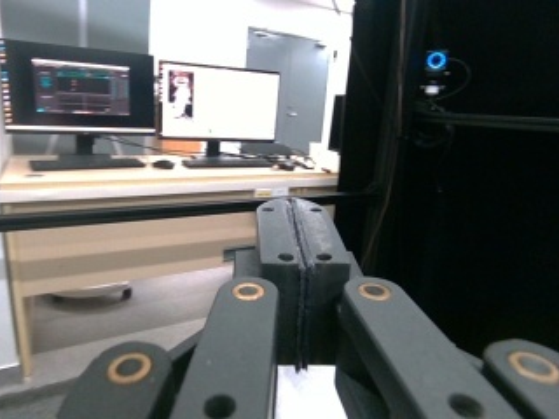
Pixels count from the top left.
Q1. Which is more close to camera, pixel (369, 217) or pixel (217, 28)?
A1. pixel (369, 217)

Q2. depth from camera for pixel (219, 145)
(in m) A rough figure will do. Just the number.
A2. 2.0

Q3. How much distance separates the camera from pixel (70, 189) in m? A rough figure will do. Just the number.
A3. 1.2

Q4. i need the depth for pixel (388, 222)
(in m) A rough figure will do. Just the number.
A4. 1.6

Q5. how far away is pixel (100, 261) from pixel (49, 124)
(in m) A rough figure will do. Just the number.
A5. 0.6

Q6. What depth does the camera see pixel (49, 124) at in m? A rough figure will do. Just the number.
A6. 1.5

